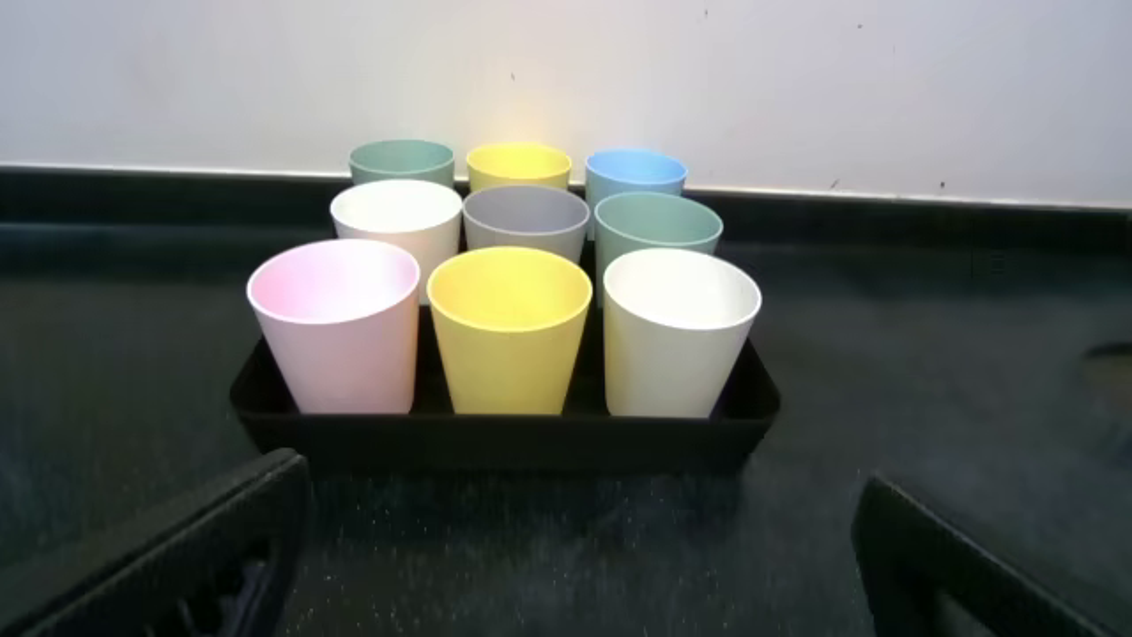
If the arm on the image's left takes whichever of the two is further left, which does it take, the cream cup at (681, 340) or the yellow cup at (510, 337)? Return JSON.
Answer: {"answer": "the yellow cup"}
Suppose a caption reads 'the yellow cup at (510, 337) appears on the right side of the cream cup at (681, 340)'. Is the caption in error? Return JSON.
Answer: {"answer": "yes"}
